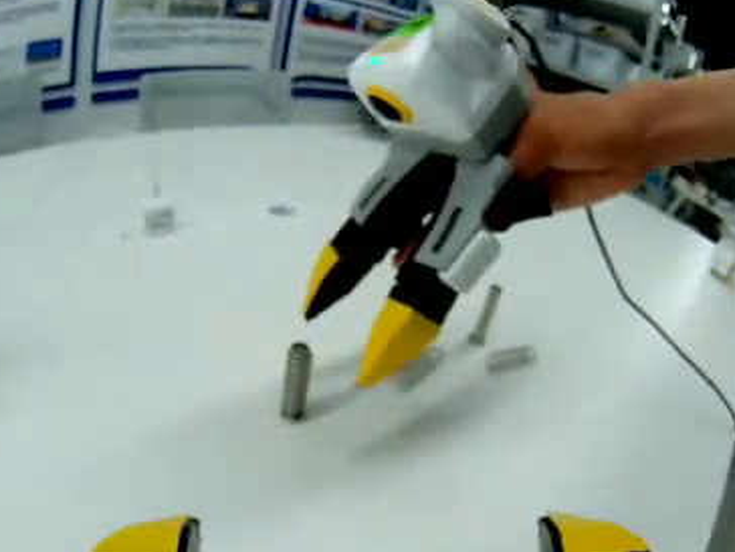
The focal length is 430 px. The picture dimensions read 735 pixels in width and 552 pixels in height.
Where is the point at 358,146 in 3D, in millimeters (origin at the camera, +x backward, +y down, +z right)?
(-1016, -317, -21)

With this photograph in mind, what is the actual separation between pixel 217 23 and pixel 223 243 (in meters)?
1.90

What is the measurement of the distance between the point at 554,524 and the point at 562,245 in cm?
67.2

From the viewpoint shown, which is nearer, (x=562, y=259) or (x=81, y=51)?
(x=562, y=259)

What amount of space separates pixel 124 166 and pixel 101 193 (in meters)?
0.14

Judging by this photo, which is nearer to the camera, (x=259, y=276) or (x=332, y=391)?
(x=332, y=391)

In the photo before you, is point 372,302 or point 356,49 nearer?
point 372,302

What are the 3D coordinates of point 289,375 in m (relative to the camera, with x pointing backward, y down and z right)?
(-0.244, 0.058, -0.046)

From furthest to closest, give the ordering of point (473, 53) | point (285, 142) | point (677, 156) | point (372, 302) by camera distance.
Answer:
point (285, 142) → point (372, 302) → point (677, 156) → point (473, 53)

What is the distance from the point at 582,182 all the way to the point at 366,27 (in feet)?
8.35

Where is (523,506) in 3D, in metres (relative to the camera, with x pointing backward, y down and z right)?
(-0.229, 0.143, 0.100)

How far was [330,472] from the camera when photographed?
0.23 m

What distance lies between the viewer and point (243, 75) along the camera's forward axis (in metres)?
1.01

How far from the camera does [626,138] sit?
0.627ft

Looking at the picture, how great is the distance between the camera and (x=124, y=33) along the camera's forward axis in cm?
151.2

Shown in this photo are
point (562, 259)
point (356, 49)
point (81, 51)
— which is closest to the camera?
point (562, 259)

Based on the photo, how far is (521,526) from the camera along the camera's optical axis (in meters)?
0.22

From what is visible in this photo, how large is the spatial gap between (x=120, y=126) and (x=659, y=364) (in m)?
2.20

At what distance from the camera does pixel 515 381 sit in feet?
1.12

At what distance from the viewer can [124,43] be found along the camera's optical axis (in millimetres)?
1543

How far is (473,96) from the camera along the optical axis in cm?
17.8

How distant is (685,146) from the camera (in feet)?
0.63

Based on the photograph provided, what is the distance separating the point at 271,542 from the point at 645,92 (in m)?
0.32
